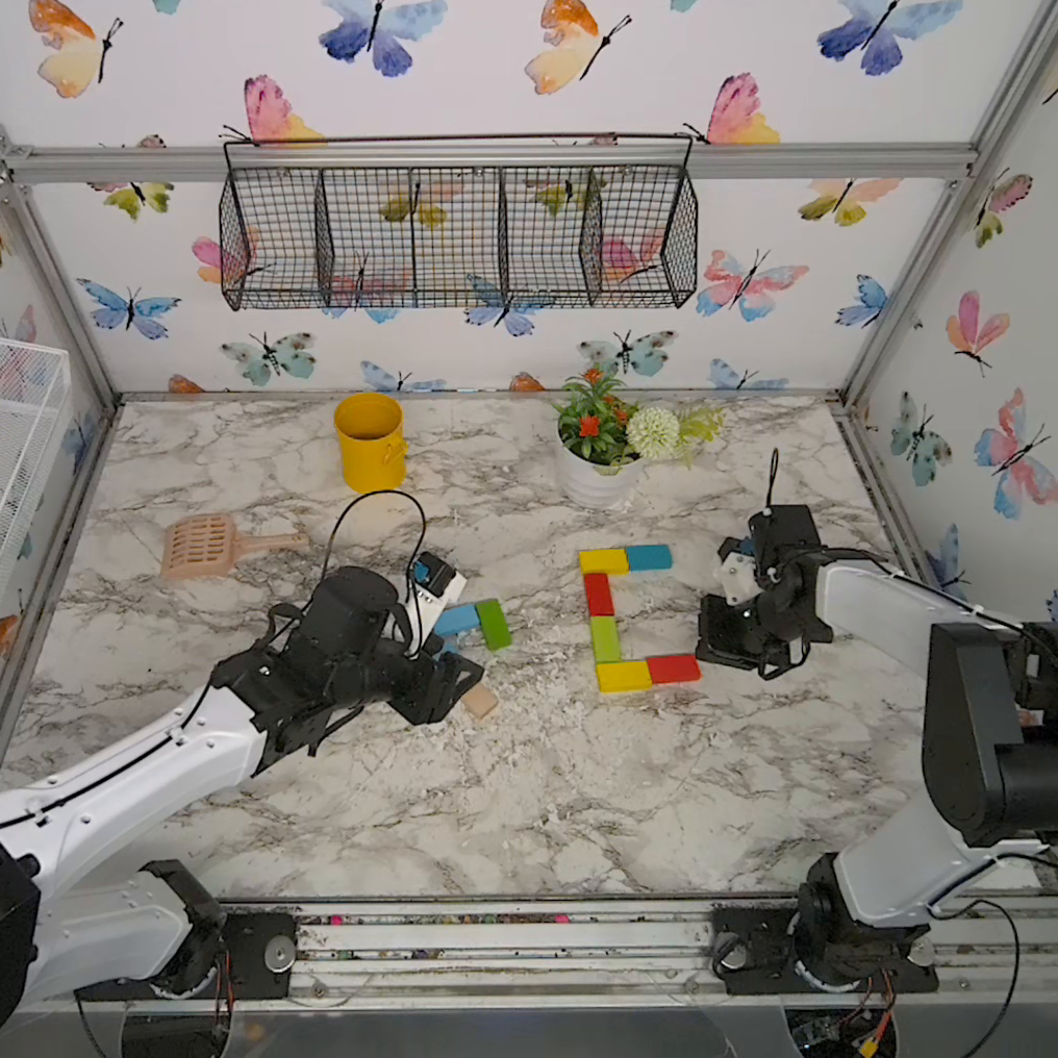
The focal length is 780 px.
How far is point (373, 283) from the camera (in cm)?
111.9
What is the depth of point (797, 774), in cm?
87.0
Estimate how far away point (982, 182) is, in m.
0.960
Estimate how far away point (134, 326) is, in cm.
116.9
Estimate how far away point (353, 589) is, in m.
0.637
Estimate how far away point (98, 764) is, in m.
0.492
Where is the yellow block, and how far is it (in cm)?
(613, 678), 93.1 cm
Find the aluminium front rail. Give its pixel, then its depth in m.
(1033, 951), 0.768 m
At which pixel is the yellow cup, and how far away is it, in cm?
(371, 431), 104.3 cm
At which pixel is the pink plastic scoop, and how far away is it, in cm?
(197, 546), 103.7 cm
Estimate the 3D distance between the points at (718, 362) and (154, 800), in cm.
103.9
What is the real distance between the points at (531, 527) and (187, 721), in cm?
62.8
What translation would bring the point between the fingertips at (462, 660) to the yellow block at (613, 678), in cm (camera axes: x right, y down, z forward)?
18.2, 5.0, 12.0
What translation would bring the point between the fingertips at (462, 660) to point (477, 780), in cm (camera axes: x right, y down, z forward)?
1.7, 14.5, 5.5
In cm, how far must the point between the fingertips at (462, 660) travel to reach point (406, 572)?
16.1
